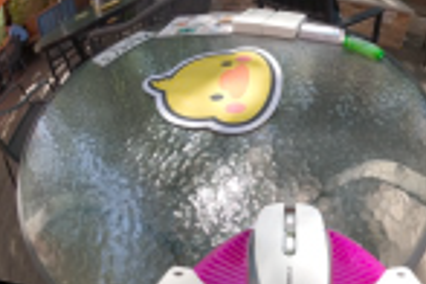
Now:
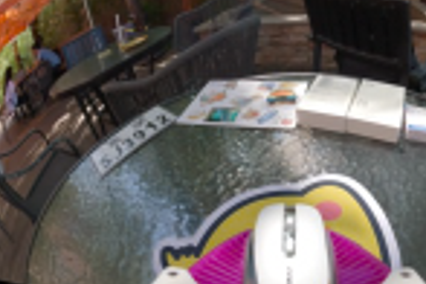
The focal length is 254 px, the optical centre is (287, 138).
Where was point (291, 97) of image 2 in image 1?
[231, 21]
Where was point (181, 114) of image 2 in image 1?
[158, 32]
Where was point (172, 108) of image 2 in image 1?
[151, 30]
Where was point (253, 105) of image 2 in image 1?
[206, 25]
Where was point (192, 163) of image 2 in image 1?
[167, 50]
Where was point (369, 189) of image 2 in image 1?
[270, 53]
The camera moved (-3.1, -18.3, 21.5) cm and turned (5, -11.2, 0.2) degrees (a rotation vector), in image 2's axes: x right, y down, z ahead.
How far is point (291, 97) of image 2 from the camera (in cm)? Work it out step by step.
Same point in image 1: (231, 21)
Lens distortion: too large to triangulate
Estimated depth ≈ 44.3 cm
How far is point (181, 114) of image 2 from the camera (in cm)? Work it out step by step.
Same point in image 1: (158, 32)
Lens distortion: too large to triangulate
Estimated depth ≈ 43.3 cm
